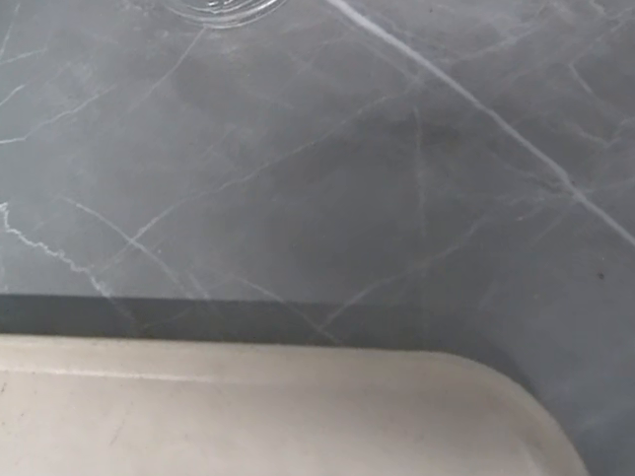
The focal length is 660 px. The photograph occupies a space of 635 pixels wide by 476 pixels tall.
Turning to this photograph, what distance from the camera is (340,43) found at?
0.20m

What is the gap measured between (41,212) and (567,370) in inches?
5.95

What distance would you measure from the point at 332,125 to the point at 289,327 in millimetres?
56

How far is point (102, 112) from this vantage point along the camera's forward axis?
7.91 inches

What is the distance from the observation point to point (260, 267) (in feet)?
0.63

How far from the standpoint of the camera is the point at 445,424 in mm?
179

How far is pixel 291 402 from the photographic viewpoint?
0.597ft

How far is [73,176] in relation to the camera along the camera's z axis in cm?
19.8

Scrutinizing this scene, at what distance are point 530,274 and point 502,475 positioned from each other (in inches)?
1.86

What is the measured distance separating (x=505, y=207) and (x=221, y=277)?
79 millimetres

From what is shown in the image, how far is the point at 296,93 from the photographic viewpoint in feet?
0.65

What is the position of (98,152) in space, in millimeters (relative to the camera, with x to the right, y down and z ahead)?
(-68, -25, 199)

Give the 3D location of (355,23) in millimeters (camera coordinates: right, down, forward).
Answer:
(11, -61, 200)

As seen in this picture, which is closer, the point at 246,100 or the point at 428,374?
the point at 428,374

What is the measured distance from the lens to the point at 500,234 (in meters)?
0.19

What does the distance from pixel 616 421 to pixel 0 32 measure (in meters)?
0.21

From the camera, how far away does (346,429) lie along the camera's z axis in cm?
18.0

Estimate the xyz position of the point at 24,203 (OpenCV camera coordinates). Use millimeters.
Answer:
(-92, -10, 198)

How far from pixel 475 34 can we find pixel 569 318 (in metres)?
0.08
